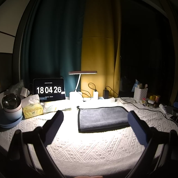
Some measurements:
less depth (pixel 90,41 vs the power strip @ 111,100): pixel 90,41
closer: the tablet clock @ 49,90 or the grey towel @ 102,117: grey towel
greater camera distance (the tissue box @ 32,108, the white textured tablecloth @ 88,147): tissue box
